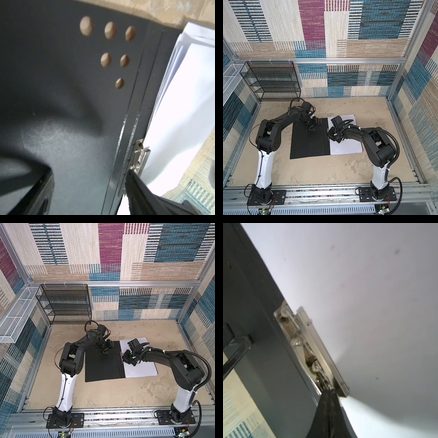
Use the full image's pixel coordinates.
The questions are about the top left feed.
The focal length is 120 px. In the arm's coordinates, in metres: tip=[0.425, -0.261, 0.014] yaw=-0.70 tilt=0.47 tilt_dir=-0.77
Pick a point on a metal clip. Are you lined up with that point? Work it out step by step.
Metal clip: at (139, 158)
Where the gripper would land: (84, 168)
Gap right in the picture ≈ 0.060 m
Gap up in the picture ≈ -0.017 m (measured in the arm's xy plane; from this camera angle, the point appears above the landing spot)
Picture right, in the arm's axes = (cos(yaw), sin(yaw)) = (cos(-0.70), sin(-0.70)) = (0.765, -0.644)
Picture up, in the arm's axes = (-sin(yaw), cos(yaw)) = (0.644, 0.765)
Move = gap right × picture right + gap up × picture up = 0.060 × (0.765, -0.644) + (-0.017) × (0.644, 0.765) = (0.035, -0.052) m
Target = tip + move = (0.425, -0.261) + (0.035, -0.052) = (0.460, -0.313) m
Length of the move = √(0.035² + (-0.052)²) = 0.063 m
Lined up (within 0.02 m)? 0.063 ≥ 0.02, so no
